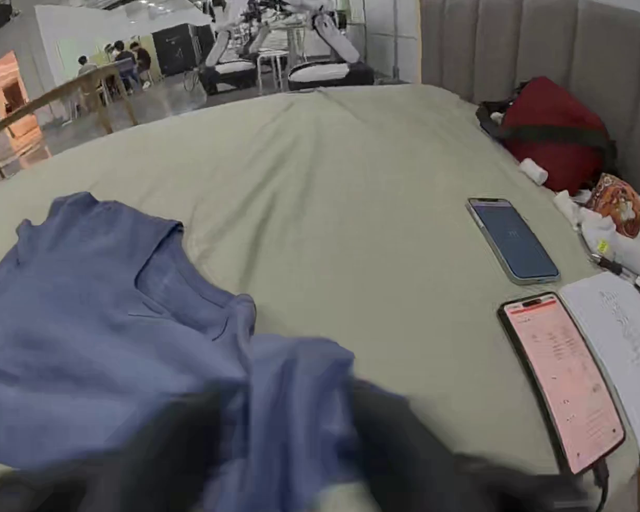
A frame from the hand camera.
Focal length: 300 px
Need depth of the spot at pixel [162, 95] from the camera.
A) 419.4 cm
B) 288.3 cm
A

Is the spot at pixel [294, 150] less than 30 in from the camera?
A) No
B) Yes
B

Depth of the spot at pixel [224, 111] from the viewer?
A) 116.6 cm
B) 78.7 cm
B

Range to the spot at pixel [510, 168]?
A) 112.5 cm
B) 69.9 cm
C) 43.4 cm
C

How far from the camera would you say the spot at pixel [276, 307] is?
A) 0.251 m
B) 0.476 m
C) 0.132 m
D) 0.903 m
A

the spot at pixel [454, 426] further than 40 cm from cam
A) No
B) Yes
A

